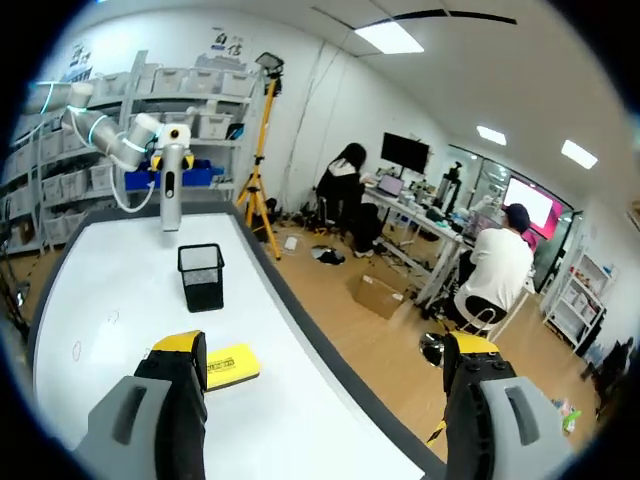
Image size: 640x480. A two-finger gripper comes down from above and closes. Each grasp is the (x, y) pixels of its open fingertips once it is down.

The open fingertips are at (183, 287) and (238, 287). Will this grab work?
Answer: No

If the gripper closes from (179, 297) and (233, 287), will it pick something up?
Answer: No

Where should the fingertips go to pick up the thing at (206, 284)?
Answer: [[176, 269], [225, 268]]

